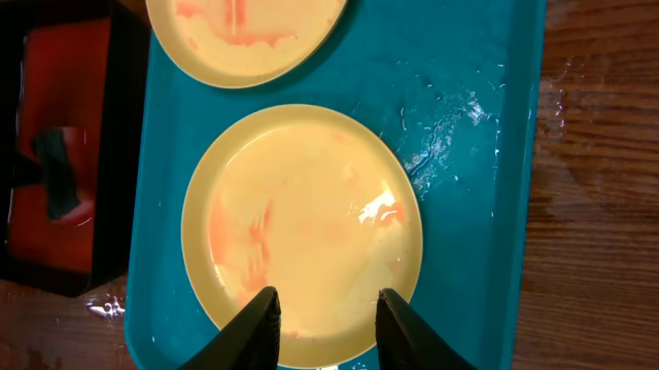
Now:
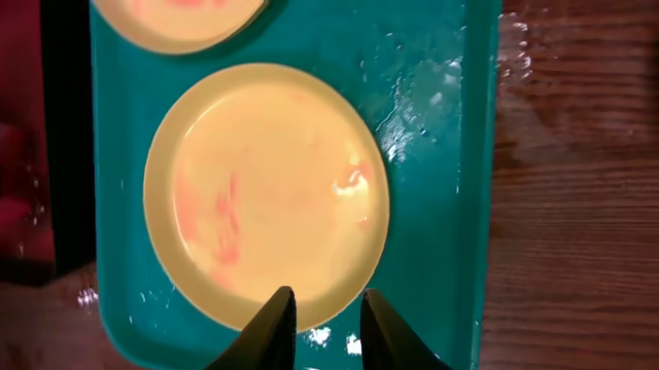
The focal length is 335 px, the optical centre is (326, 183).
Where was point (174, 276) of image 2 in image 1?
[202, 299]
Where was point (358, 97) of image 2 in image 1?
[397, 142]
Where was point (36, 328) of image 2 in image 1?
[60, 336]
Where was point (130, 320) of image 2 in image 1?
[152, 338]
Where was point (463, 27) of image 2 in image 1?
[502, 85]
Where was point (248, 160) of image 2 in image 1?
[285, 193]
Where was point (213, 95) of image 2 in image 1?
[258, 128]
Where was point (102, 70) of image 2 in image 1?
[155, 97]
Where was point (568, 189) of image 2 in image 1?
[602, 248]
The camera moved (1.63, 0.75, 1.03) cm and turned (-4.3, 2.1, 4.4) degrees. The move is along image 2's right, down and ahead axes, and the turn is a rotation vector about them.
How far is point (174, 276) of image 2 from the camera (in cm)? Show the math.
Same point in image 1: (202, 299)
Lens distortion: small
Without the rotation = (202, 299) rotated by (4.3, -2.1, -4.4) degrees = (199, 282)
Parallax in x = 199 − 174 = 25 px
Pixels from centre = 199 − 326 = -127 px
Depth = (focal length × move right − pixels from centre × move ahead) / parallax = (335 × 1.63 − (-127) × 1.03) / 25 = (546.05 − (-130.81)) / 25 = 676.86 / 25 = 27.1 cm
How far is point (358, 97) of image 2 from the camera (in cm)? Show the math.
Same point in image 1: (397, 142)
Lens distortion: small
Without the rotation = (397, 142) rotated by (4.3, -2.1, -4.4) degrees = (381, 112)
Parallax in x = 381 − 358 = 23 px
Pixels from centre = 381 − 326 = 55 px
Depth = (focal length × move right − pixels from centre × move ahead) / parallax = (335 × 1.63 − 55 × 1.03) / 23 = (546.05 − 56.65) / 23 = 489.4 / 23 = 21.3 cm
